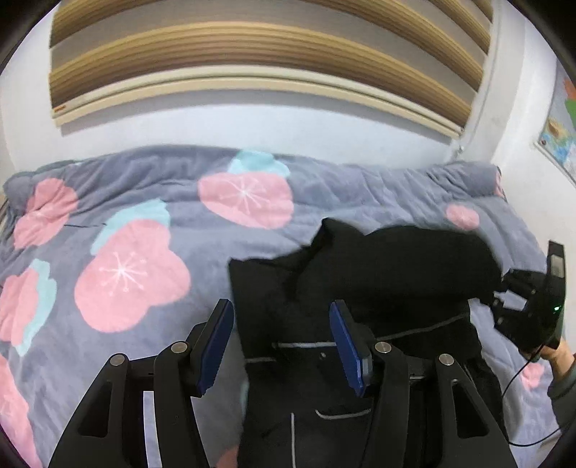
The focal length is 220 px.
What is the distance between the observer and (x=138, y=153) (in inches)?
17.89

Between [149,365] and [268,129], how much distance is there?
1.978 ft

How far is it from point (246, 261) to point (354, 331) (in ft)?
0.91

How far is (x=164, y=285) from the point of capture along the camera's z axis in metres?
0.33

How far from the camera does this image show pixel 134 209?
42.2cm

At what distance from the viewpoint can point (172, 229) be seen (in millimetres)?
410

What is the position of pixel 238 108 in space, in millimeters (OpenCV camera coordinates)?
(-113, -348, 480)

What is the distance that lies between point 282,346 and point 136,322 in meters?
0.23

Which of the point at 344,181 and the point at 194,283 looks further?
the point at 344,181

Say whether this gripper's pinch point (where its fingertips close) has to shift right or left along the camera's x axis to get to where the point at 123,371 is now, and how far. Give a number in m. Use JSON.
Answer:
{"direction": "left", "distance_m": 0.058}

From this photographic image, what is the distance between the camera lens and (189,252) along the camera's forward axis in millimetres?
385

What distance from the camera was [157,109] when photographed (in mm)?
414

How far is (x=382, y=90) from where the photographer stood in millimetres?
472

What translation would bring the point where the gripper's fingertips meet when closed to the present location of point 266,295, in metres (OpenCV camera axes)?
(-0.025, 0.038, 0.195)

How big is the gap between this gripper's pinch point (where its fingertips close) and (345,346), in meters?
0.05

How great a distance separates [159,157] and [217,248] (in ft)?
1.03

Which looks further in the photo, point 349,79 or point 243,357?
point 349,79

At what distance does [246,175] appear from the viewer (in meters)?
0.52

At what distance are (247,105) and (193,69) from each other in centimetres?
17.5

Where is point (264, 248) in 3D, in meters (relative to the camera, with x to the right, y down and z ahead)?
(-0.037, 0.004, 0.426)

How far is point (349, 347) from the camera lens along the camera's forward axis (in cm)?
8.1

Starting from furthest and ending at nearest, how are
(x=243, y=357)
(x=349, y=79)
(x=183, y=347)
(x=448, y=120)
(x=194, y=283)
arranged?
(x=448, y=120) > (x=349, y=79) > (x=194, y=283) > (x=243, y=357) > (x=183, y=347)

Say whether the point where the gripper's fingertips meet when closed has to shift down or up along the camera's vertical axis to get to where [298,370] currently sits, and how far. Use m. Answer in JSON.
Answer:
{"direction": "down", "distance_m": 0.139}

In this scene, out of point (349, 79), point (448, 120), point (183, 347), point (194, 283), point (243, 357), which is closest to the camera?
point (183, 347)

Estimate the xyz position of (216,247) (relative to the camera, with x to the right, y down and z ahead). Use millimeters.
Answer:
(-125, 2, 406)

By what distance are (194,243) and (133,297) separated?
155 mm

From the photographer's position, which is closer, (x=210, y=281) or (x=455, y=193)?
(x=210, y=281)
